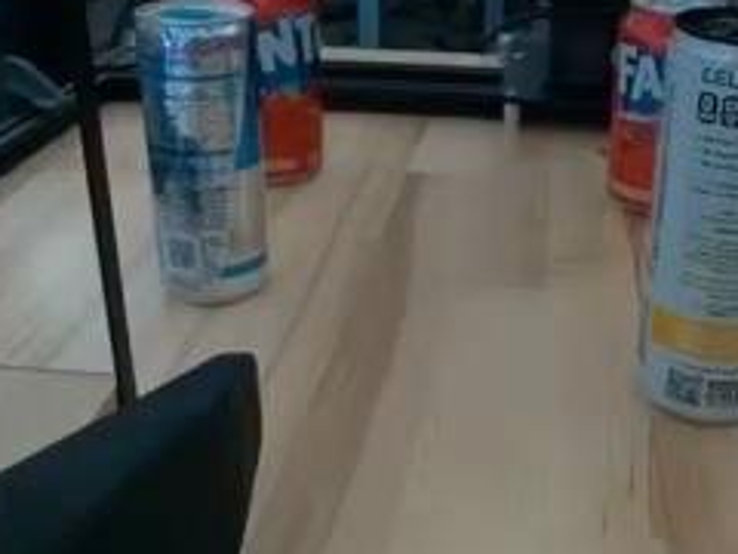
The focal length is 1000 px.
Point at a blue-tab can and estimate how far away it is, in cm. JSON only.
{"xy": [192, 32], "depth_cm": 43.7}
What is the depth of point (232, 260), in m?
0.48
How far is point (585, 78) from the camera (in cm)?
73.1
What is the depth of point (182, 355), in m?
0.44
